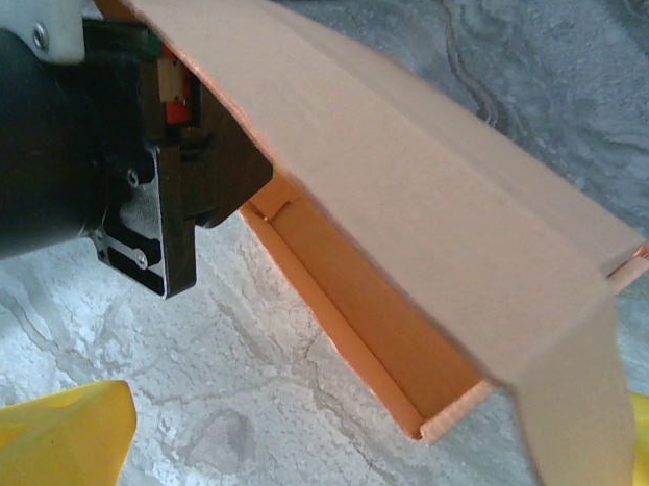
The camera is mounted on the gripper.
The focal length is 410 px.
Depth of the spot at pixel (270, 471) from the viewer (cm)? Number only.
19.2
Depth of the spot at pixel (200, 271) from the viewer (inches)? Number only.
9.4
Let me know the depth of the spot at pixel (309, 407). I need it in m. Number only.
0.200
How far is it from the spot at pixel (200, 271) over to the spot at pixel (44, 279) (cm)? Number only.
10.7
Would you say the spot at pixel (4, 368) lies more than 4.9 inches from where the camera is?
Yes.
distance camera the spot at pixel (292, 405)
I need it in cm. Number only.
20.2
